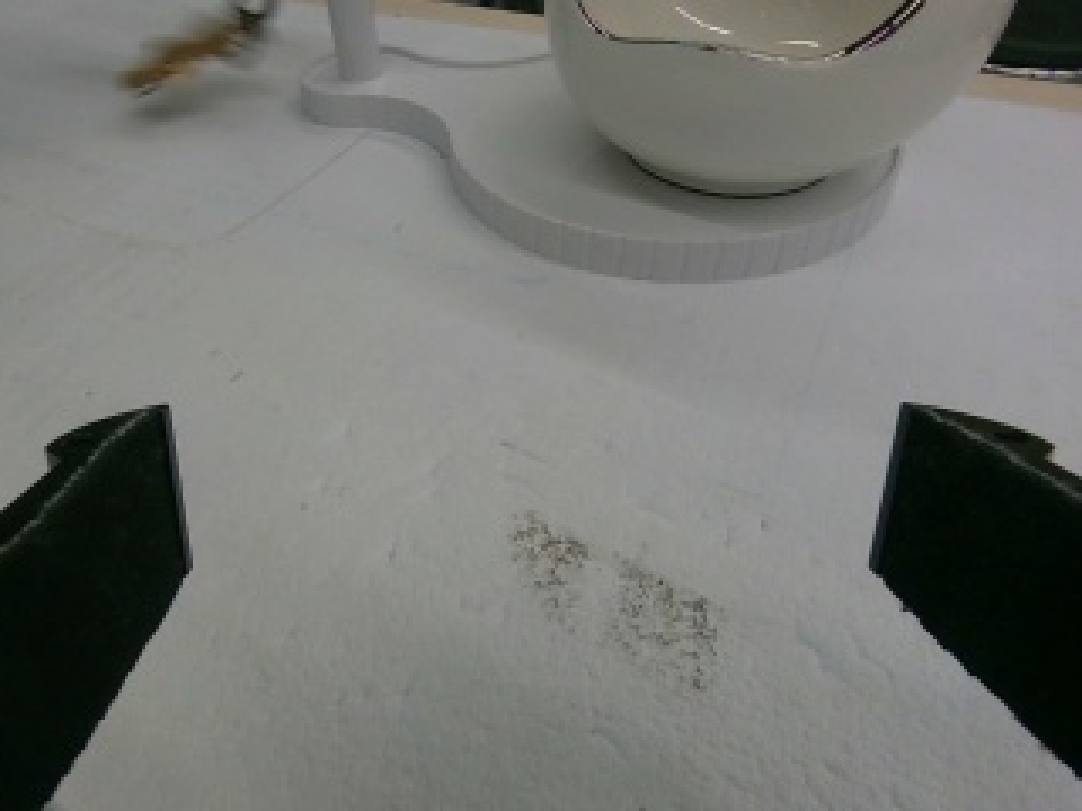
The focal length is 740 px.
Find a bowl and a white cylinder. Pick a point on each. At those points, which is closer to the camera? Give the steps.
Bowl: at (752, 92), depth ≈ 19.8 cm
White cylinder: at (356, 62), depth ≈ 33.0 cm
Compare the depths: 19.8 < 33.0
Closer to the camera: bowl
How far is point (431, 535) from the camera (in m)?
0.177
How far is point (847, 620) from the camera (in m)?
0.154
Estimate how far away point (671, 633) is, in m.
0.155
